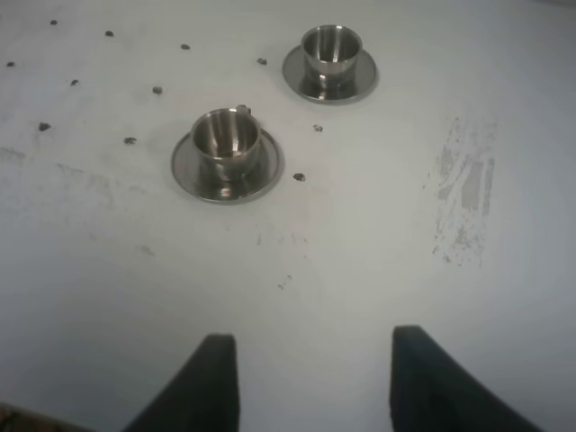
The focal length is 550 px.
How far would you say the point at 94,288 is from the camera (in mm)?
410

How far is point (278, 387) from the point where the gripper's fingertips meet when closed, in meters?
0.26

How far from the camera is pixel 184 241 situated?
0.44 metres

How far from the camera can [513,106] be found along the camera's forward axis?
53.5 centimetres

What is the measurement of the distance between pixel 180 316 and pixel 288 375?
0.09 m

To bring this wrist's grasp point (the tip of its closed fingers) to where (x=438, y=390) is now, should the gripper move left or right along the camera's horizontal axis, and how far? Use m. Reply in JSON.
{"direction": "right", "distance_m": 0.021}

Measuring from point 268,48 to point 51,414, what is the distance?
0.41 metres

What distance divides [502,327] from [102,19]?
0.52 metres

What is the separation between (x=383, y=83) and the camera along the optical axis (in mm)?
555

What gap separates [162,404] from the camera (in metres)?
0.09

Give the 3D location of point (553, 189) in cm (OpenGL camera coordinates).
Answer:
(22.4, 2.4, -47.2)

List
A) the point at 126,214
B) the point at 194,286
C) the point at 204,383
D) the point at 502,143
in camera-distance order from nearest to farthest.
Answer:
the point at 204,383
the point at 194,286
the point at 126,214
the point at 502,143

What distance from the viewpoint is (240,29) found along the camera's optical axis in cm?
60.6

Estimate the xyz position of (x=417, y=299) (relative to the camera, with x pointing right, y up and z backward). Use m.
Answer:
(0.094, -0.061, -0.409)

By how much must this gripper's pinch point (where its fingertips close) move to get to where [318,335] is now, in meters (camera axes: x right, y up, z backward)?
(0.017, -0.054, -0.270)

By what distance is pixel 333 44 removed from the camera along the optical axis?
0.54 metres

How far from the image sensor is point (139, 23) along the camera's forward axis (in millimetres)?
609

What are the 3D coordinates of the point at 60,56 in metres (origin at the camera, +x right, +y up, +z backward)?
(-0.237, 0.166, -0.572)

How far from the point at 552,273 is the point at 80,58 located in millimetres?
488

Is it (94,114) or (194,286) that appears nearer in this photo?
(194,286)

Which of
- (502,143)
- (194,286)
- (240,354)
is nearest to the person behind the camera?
(240,354)

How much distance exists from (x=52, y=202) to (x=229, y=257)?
15.8 centimetres

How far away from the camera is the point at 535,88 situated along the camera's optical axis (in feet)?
1.81

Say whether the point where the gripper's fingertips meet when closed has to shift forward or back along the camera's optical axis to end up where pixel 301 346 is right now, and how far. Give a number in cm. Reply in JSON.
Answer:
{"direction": "forward", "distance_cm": 26.5}

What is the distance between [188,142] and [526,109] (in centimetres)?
32.2

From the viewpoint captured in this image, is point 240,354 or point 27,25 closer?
point 240,354

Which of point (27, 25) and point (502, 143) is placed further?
point (27, 25)
